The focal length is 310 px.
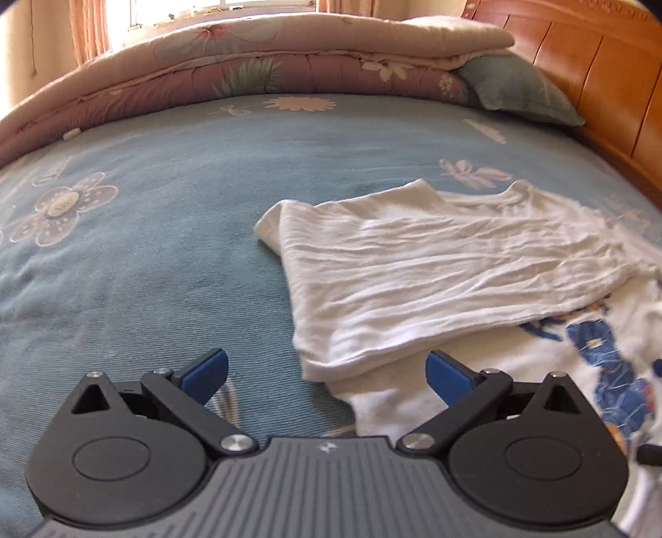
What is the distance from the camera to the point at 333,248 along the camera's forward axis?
228 mm

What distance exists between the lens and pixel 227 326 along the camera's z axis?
176 mm

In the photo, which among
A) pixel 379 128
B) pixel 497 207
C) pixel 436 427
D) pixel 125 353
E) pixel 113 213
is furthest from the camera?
pixel 379 128

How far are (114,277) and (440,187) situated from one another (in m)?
0.337

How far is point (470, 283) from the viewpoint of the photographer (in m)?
0.213

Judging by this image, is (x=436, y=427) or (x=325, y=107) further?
(x=325, y=107)

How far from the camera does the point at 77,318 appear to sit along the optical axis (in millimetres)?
166

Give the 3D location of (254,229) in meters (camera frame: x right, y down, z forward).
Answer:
(-0.058, -0.039, 0.238)

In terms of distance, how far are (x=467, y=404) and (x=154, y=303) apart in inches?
7.47

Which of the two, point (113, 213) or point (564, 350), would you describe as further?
point (113, 213)

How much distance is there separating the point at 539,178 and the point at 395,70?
50.4 cm

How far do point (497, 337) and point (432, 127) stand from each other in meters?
0.456

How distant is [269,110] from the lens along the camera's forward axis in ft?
1.692

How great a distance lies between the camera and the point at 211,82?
0.588 metres

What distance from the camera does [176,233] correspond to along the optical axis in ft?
0.776

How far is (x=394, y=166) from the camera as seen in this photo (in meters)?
0.354

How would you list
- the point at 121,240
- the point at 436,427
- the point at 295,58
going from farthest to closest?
1. the point at 295,58
2. the point at 121,240
3. the point at 436,427

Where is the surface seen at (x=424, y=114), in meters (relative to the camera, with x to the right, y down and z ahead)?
(0.207, -0.352, 0.568)

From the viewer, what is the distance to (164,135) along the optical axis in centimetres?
42.8

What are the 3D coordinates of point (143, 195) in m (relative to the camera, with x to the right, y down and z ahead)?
(-0.201, -0.092, 0.286)

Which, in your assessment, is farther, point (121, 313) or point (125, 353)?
point (121, 313)

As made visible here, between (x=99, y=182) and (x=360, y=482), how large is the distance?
17.47 inches

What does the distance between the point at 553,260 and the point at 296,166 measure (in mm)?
290
